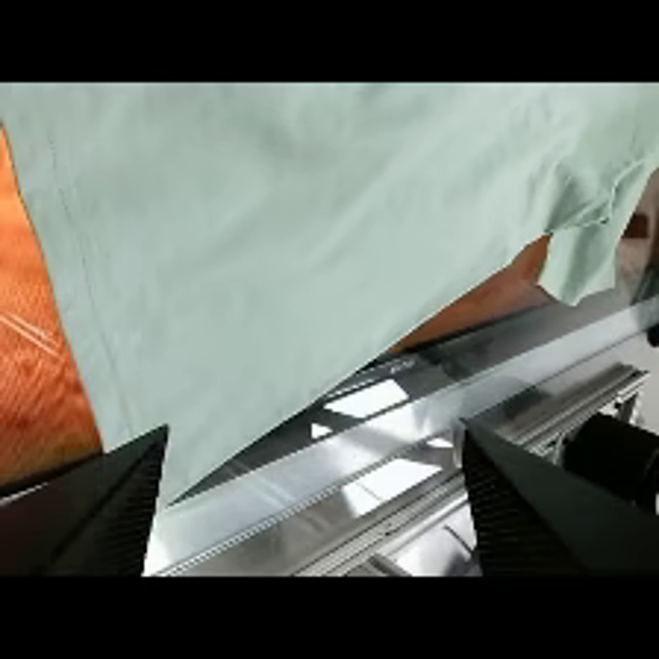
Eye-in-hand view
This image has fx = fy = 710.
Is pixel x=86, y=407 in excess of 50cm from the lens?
No

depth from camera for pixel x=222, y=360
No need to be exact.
33cm

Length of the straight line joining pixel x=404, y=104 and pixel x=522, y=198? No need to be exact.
16cm

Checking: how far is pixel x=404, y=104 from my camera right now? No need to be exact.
35cm

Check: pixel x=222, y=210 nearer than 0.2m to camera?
No

